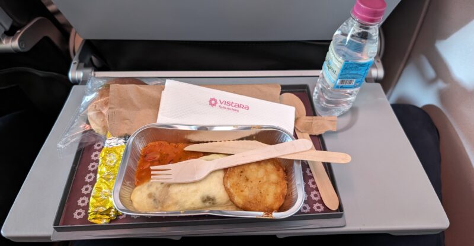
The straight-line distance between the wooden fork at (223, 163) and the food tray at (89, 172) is 0.13 m.
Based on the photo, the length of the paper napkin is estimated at 0.14 m.
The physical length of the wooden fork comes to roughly 0.15 m.
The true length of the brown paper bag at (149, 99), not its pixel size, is 0.18 m.
